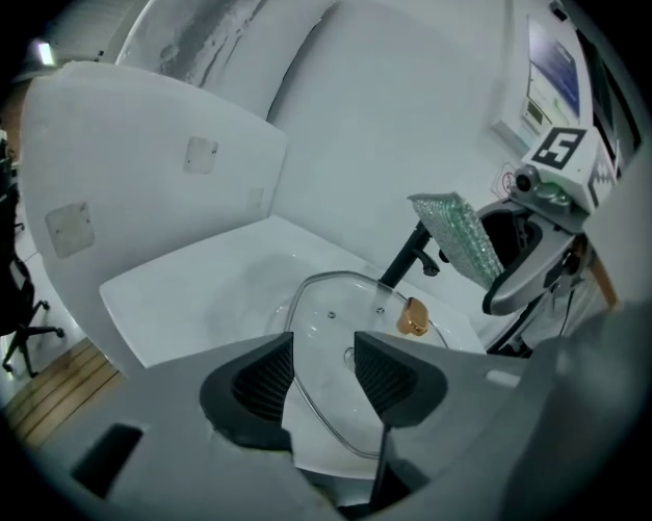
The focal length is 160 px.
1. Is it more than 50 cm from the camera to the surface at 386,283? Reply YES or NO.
NO.
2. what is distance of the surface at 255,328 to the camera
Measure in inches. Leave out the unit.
6.6
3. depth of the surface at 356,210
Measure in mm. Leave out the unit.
409
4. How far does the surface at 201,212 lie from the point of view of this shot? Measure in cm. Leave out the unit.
23.7
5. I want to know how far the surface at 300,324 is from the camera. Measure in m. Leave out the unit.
0.307
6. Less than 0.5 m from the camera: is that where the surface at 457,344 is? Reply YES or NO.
YES.
